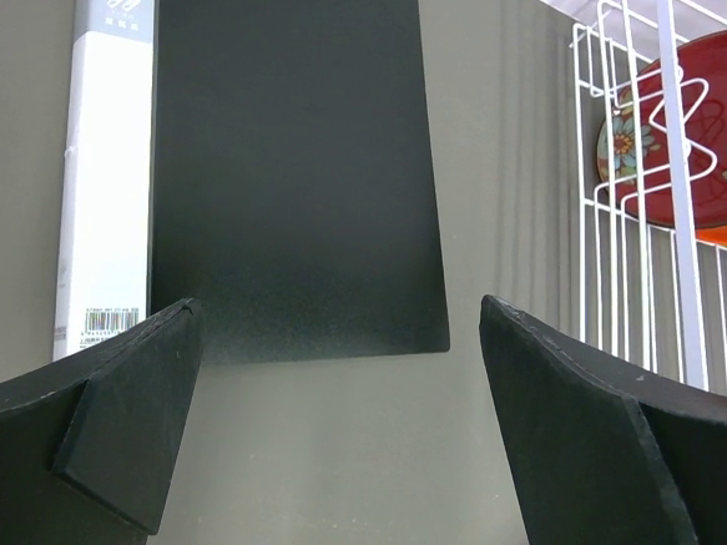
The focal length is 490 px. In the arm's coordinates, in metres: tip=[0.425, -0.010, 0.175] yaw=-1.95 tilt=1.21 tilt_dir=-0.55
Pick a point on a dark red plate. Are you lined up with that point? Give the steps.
Dark red plate: pixel (706, 55)
Spot straight below the gripper: (245, 350)
Error right in the image ≈ 0.324 m
Error up in the image ≈ 0.224 m
Image right, in the arm's axes = (cos(yaw), sin(yaw)) = (cos(-1.95), sin(-1.95)) = (-0.370, -0.929)
Image up, in the arm's axes = (-sin(yaw), cos(yaw)) = (0.929, -0.370)
Move = error right * image right + error up * image up = 0.324 * (-0.370, -0.929) + 0.224 * (0.929, -0.370) = (0.088, -0.384) m
New position = tip + move = (0.425, -0.010) + (0.088, -0.384) = (0.513, -0.394) m
Length of the move = sqrt(0.088^2 + (-0.384)^2) = 0.394 m
Lined up (within 0.02 m)? 0.394 >= 0.02, so no
